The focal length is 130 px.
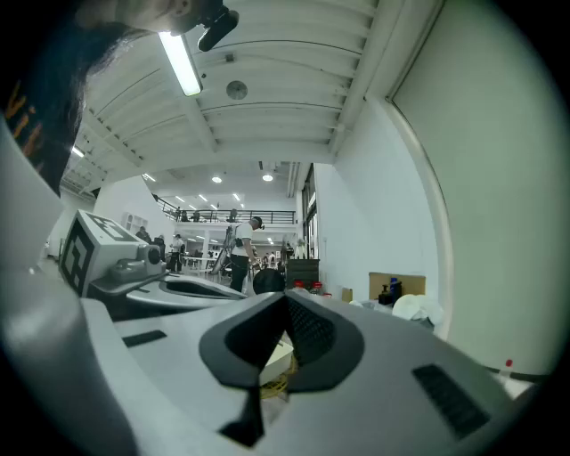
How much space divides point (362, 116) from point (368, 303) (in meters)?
1.827

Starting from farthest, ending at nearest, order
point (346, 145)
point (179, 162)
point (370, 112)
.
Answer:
point (179, 162) → point (346, 145) → point (370, 112)

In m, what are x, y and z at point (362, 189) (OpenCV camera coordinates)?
(0.839, -0.388, 1.290)

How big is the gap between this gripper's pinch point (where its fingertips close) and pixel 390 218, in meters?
1.158

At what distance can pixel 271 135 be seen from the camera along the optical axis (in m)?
1.831

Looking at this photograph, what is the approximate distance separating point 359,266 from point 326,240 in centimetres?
116.2

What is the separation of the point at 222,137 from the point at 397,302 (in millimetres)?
2713

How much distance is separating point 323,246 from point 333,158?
63.90 inches

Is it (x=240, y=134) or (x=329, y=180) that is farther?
(x=329, y=180)

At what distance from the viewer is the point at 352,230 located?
1.521 m

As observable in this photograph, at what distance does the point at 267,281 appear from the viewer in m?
1.842

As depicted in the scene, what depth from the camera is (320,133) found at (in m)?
1.758

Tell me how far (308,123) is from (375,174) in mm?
1177

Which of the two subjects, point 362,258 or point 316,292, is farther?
point 316,292

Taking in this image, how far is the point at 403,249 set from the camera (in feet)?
2.467

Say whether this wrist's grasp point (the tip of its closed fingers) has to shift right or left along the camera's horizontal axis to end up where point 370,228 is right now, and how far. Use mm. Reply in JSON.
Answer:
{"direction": "right", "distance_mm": 835}

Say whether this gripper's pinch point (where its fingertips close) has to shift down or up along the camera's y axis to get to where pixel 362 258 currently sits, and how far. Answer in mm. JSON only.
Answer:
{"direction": "down", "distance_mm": 293}

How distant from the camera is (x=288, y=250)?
3.004 metres

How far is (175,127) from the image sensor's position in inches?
56.06

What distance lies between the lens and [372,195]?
112.2cm

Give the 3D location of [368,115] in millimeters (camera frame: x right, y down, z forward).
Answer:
(866, -1139, 1016)

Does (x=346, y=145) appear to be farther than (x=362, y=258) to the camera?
Yes

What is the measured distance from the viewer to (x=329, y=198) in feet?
7.711

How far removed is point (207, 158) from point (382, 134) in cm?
234.5

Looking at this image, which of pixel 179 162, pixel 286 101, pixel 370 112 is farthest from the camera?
pixel 179 162

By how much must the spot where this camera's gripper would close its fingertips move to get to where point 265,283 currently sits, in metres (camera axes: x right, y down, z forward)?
(-0.260, 0.787, 1.727)

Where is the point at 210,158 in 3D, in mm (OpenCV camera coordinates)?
(-1195, -1079, 1886)
